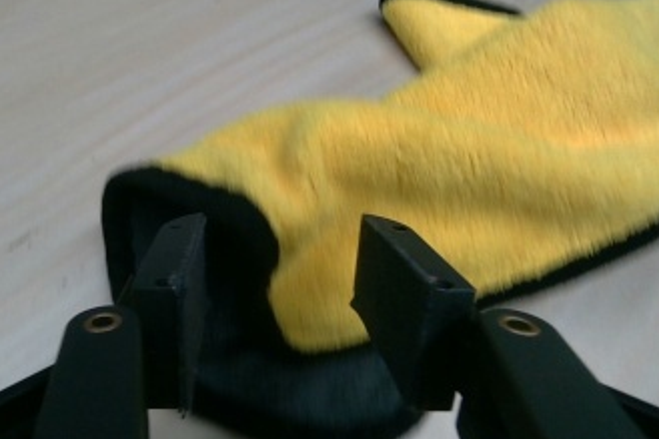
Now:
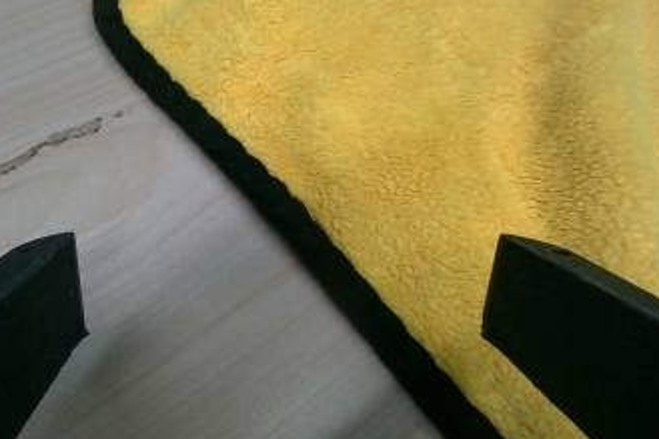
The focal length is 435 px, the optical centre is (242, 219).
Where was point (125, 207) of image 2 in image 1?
out of view
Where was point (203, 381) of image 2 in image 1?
out of view
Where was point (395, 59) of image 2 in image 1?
hidden
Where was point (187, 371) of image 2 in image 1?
out of view
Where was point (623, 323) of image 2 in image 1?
on the gripper
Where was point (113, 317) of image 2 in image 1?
out of view
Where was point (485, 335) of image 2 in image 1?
on the gripper
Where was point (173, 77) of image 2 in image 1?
hidden
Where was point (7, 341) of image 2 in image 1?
on the gripper
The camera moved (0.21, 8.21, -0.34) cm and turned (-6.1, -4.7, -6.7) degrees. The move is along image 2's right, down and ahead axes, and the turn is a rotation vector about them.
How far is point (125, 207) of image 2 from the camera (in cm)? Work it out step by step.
In image 1: out of view, so can't triangulate
Estimated depth ~ 12.3 cm
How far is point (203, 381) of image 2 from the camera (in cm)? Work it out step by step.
In image 1: out of view, so can't triangulate
Estimated depth ~ 10.2 cm
